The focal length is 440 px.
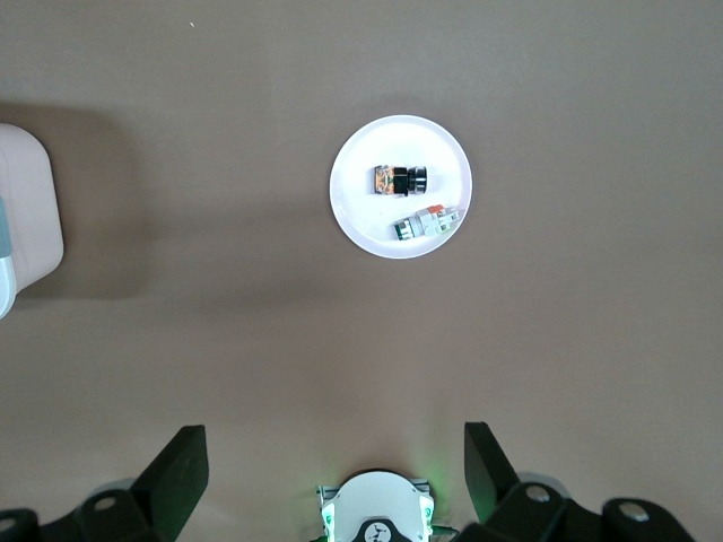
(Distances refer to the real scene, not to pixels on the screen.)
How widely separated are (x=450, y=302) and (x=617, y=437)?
0.373 m

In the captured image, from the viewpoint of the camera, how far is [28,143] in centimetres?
51.7

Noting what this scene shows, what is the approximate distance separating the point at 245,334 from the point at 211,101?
0.320m

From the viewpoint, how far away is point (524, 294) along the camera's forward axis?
0.626 metres

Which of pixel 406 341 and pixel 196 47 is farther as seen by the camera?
pixel 406 341

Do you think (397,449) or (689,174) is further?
(397,449)

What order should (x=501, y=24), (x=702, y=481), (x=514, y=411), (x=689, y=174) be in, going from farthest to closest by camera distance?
(x=702, y=481) > (x=514, y=411) > (x=689, y=174) > (x=501, y=24)

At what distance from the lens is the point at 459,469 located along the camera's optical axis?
2.354 ft

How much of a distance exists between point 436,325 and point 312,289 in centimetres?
18.8

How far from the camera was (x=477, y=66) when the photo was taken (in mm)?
535

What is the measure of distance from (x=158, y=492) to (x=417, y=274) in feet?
1.704

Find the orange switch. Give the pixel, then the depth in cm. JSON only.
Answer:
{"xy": [399, 181], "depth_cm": 54.1}

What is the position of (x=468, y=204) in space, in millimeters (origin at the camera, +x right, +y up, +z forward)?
(135, 88, 568)

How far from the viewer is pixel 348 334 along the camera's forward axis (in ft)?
2.102

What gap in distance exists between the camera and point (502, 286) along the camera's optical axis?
24.48 inches

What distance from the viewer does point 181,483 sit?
0.420ft

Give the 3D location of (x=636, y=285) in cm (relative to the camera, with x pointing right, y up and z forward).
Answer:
(39.2, -1.8, 62.5)

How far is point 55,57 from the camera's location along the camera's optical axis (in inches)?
20.64
